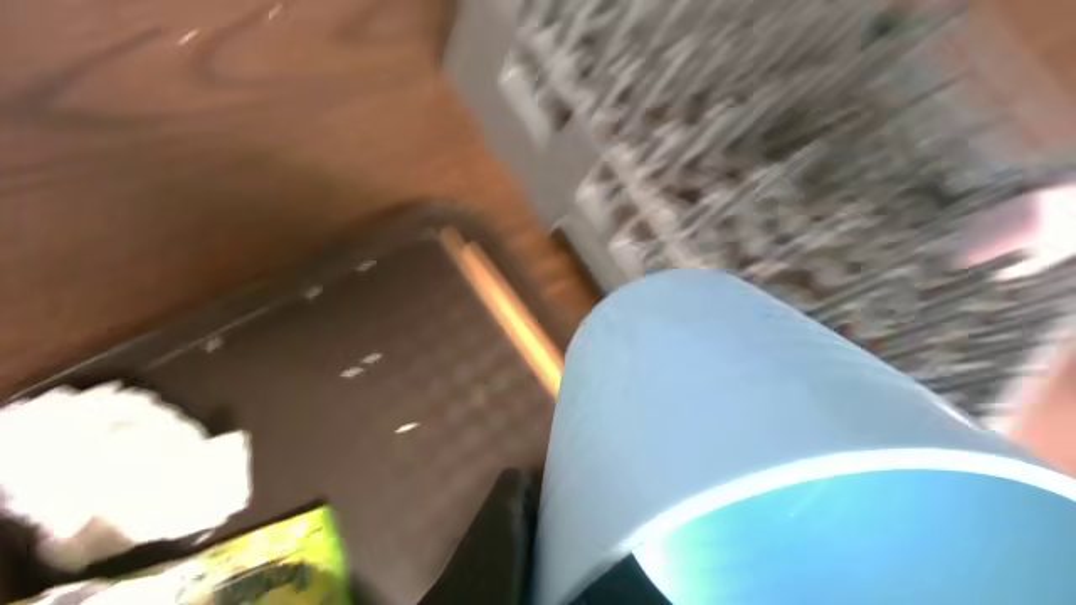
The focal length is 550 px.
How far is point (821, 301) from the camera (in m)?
0.447
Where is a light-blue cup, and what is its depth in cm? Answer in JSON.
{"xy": [764, 464], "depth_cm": 4.9}
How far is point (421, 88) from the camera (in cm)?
40.4
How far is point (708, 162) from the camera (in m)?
0.459
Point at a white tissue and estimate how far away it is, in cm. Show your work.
Location: (121, 479)
Endpoints: (99, 386), (147, 542)
Span in the image = √((147 - 99)² + (542 - 386)²) = 163 px
Real span ≈ 7.5 cm
Distance = focal length × real span / span in the image = 550 × 7.5 / 163 = 25.3 cm
